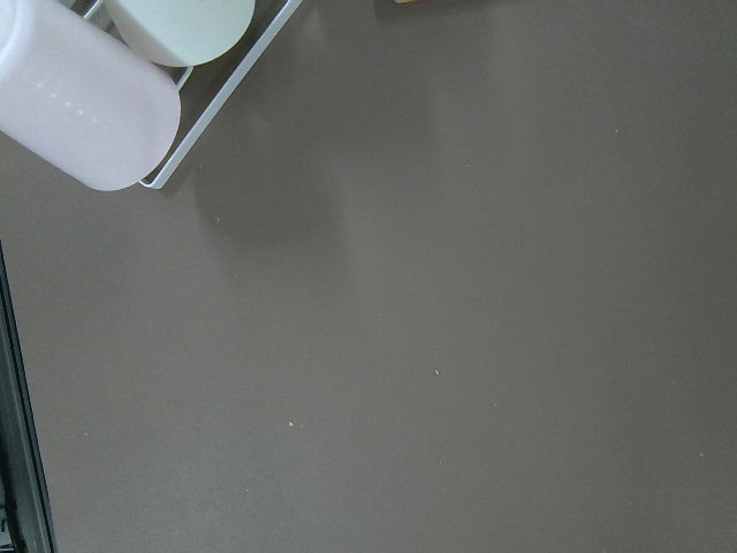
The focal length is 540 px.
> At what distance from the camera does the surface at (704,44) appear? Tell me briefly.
34.9 centimetres from the camera.
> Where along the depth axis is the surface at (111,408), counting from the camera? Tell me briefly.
Approximately 39.5 centimetres.
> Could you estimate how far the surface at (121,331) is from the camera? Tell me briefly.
39.0 centimetres from the camera.
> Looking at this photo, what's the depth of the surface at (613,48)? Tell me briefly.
The depth is 35.3 centimetres.
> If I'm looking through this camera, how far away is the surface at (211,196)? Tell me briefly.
Roughly 37.9 centimetres from the viewpoint.
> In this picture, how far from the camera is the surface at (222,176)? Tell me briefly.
About 37.8 centimetres.
